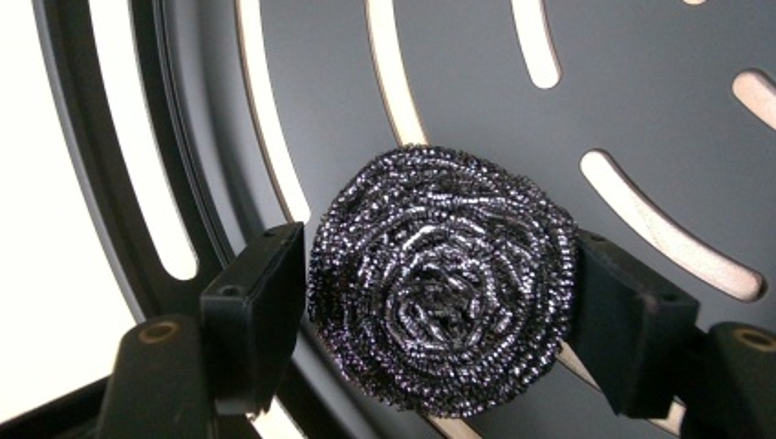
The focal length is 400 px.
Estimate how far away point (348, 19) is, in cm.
11.6
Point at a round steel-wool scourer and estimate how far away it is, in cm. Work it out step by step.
Pixel: (443, 260)
Edge pixels: (311, 253), (570, 311)
Span in the image = sqrt((570 - 311)^2 + (311 - 253)^2) = 265 px
True span: about 4.8 cm
Depth = focal length * true span / span in the image = 400 * 4.8 / 265 = 7.2 cm
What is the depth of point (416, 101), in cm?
11.4
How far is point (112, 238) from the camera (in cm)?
12.8
